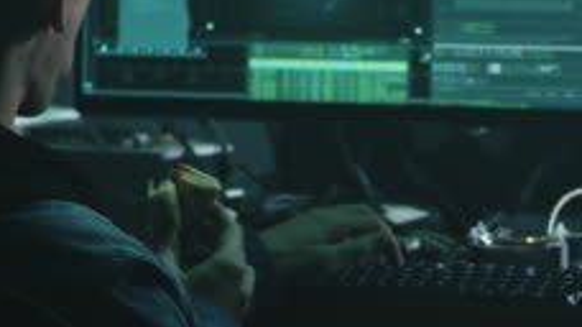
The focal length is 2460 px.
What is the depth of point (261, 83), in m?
3.151
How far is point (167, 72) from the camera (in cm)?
318.4
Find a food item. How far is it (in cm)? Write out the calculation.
Position in the image: (197, 210)
Endpoints: (192, 164), (200, 259)
Size in the image = √((200 - 192)² + (259 - 164)²) = 95 px
True size ≈ 10.0 cm
Distance from the camera = focal length × true size / size in the image = 2460 × 10.0 / 95 = 258.9 cm
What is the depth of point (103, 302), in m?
1.932
